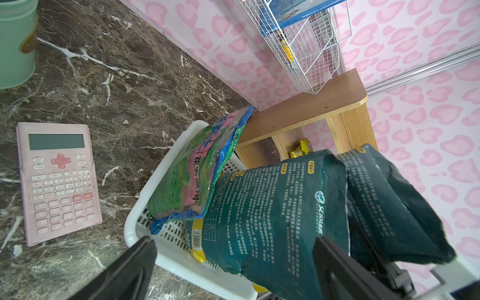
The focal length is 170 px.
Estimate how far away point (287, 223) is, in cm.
21.3
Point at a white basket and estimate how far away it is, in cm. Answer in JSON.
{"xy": [304, 45], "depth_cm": 55.5}
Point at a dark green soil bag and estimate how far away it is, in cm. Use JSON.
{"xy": [277, 205], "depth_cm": 23.3}
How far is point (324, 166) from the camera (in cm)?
23.6
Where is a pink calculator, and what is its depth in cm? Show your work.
Position in the image: (57, 166)
Edge pixels: (54, 123), (64, 234)
Apparent span = sqrt((64 - 54)^2 + (234 - 123)^2) = 111 px
Physical span ≈ 15.9 cm
Depth = focal length * physical span / apparent span = 170 * 15.9 / 111 = 24.4 cm
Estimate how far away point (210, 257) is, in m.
0.298
